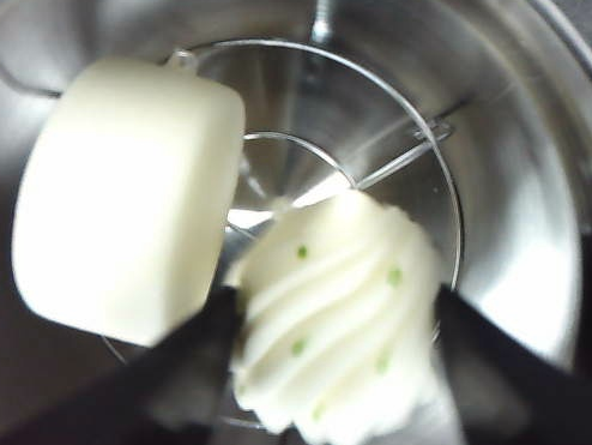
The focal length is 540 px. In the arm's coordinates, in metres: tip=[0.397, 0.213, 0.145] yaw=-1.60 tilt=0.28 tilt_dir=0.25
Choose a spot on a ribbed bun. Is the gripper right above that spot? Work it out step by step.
Ribbed bun: at (338, 336)
Spot straight below the gripper: (339, 303)
Error right in the image ≈ 0.001 m
Error up in the image ≈ -0.002 m
Image right, in the arm's axes = (cos(yaw), sin(yaw)) = (cos(-1.60), sin(-1.60)) = (-0.029, -1.000)
Image up, in the arm's axes = (-sin(yaw), cos(yaw)) = (1.000, -0.029)
Move = error right * image right + error up * image up = 0.001 * (-0.029, -1.000) + (-0.002) * (1.000, -0.029) = (-0.002, -0.001) m
Target = tip + move = (0.397, 0.213) + (-0.002, -0.001) = (0.395, 0.212) m
Length of the move = sqrt((-0.002)^2 + (-0.001)^2) = 0.002 m
Lined up (within 0.02 m)? 0.002 < 0.02, so yes
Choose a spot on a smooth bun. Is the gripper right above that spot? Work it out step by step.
Smooth bun: at (121, 199)
Spot straight below the gripper: (339, 303)
Error right in the image ≈ -0.041 m
Error up in the image ≈ 0.026 m
Image right, in the arm's axes = (cos(yaw), sin(yaw)) = (cos(-1.60), sin(-1.60)) = (-0.029, -1.000)
Image up, in the arm's axes = (-sin(yaw), cos(yaw)) = (1.000, -0.029)
Move = error right * image right + error up * image up = -0.041 * (-0.029, -1.000) + 0.026 * (1.000, -0.029) = (0.027, 0.040) m
Target = tip + move = (0.397, 0.213) + (0.027, 0.040) = (0.424, 0.253) m
Length of the move = sqrt(0.027^2 + 0.040^2) = 0.048 m
Lined up (within 0.02 m)? 0.048 >= 0.02, so no
